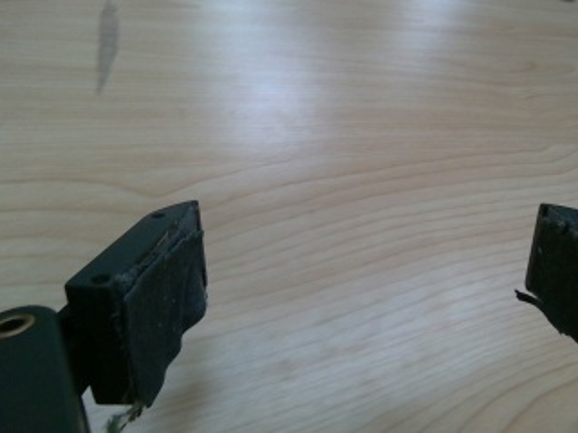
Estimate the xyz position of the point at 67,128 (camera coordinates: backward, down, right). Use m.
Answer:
(-0.162, -0.035, -0.086)

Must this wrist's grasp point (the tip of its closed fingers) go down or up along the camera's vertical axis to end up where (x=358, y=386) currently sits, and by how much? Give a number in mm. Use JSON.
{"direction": "down", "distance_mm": 45}

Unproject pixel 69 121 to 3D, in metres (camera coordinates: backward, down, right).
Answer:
(-0.164, -0.038, -0.087)

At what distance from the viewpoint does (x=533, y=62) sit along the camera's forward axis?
0.296m

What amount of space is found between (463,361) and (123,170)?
0.139 meters

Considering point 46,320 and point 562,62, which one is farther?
point 562,62

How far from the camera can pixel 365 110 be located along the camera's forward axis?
208 millimetres

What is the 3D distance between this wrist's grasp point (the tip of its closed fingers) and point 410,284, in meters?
0.041

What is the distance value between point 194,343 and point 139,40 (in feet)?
0.561

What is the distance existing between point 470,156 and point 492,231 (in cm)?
5.2

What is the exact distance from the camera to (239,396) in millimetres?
108

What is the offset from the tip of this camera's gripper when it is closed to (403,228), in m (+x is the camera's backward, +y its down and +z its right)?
(-0.045, -0.002, 0.026)

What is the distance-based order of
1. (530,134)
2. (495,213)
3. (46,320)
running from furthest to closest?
(530,134) > (495,213) > (46,320)

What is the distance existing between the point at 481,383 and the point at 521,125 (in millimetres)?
174

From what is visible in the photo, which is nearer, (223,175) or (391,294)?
(391,294)

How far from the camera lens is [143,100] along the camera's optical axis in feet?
0.595

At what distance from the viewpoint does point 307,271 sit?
13.6cm

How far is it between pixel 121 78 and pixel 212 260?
0.356 feet

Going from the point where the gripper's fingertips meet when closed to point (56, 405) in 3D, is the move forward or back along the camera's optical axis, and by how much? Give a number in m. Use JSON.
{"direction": "back", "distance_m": 0.061}

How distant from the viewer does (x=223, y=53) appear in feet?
0.723

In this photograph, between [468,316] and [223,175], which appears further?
[223,175]

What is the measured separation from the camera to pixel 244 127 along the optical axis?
0.182 metres

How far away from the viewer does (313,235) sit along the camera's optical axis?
147mm

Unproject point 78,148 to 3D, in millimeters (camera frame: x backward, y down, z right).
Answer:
(-156, -26, -79)

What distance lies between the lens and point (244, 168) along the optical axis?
0.164 m

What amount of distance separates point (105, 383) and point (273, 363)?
5.4 cm

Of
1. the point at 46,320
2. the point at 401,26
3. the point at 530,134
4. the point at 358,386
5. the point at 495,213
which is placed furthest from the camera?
the point at 401,26
